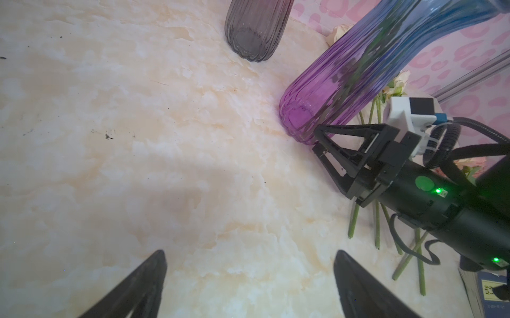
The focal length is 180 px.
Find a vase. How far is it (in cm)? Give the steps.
Location: (255, 21)
Edges: (226, 17), (282, 33)
Size in the image = √((282 − 226)² + (33 − 17)²) = 58 px
Physical size ≈ 9.9 cm
Depth = focal length × physical size ÷ size in the image = 180 × 9.9 ÷ 58 = 30.7 cm
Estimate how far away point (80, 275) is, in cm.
15.0
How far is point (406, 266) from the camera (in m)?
0.29
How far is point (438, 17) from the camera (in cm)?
17.7
